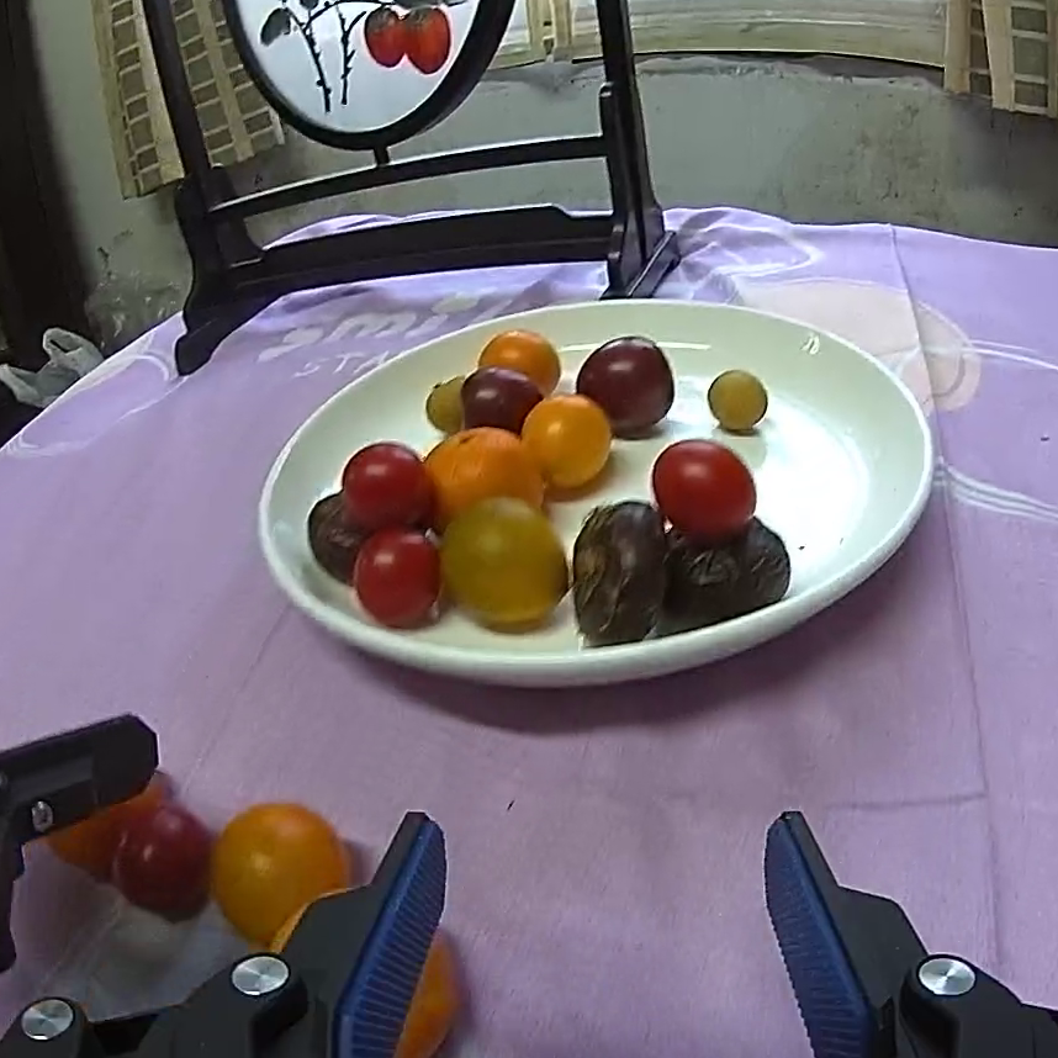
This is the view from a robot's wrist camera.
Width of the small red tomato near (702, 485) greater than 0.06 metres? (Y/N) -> N
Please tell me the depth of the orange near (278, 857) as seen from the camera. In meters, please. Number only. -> 0.161
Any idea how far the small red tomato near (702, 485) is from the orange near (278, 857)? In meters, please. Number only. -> 0.145
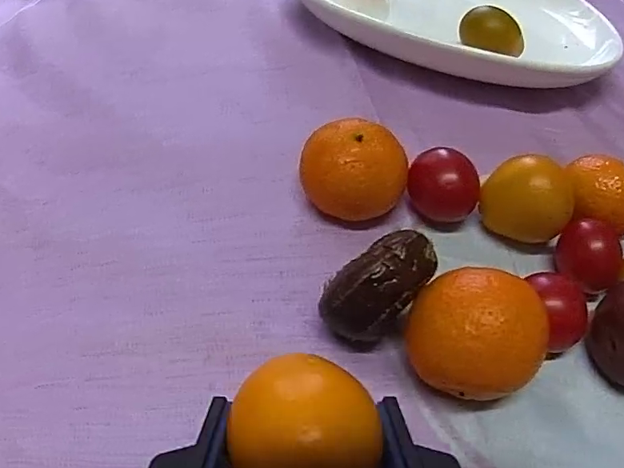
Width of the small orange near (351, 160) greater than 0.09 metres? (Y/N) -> N
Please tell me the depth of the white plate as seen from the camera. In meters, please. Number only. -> 0.309
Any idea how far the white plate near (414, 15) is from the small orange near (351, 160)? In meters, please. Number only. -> 0.208
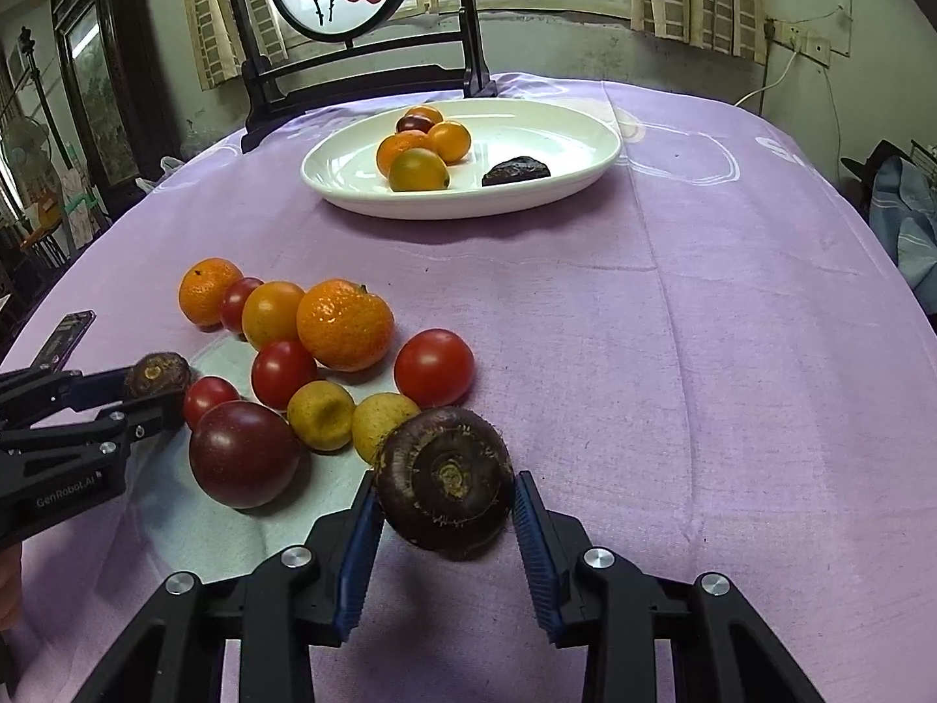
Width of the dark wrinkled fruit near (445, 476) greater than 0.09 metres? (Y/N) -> N
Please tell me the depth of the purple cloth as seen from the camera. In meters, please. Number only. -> 0.149
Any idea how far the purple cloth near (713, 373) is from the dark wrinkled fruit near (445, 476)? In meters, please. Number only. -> 0.127
